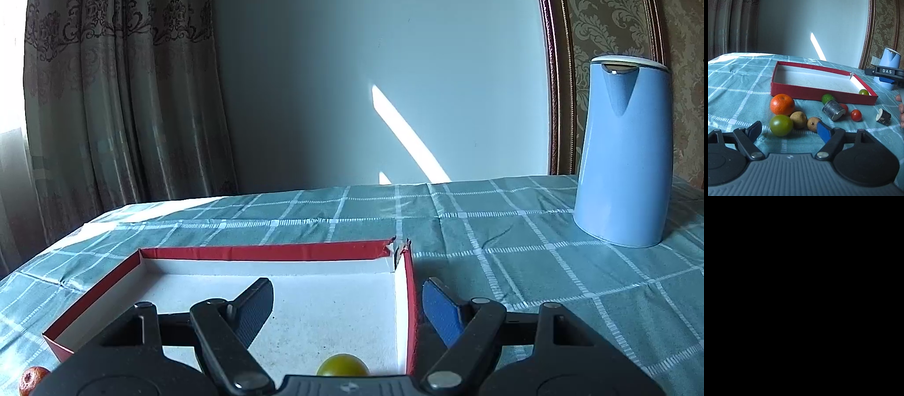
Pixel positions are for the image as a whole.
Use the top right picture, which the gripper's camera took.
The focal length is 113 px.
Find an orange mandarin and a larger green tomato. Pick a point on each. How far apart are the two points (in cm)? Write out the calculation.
Orange mandarin: pixel (782, 104), depth ≈ 19.3 cm
Larger green tomato: pixel (781, 125), depth ≈ 15.2 cm
Gap across the image ≈ 2.6 cm
Depth gap = 19.3 - 15.2 = 4.1 cm
Straight-line distance = √(gap across the image² + depth gap²) = √(2.6² + 4.1²) = 4.9 cm
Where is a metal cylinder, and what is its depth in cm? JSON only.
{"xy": [833, 110], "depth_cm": 19.9}
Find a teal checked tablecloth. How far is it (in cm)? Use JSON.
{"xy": [718, 90], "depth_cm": 24.4}
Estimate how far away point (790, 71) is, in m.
0.406
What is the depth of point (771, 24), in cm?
110.5
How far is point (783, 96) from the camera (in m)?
0.207
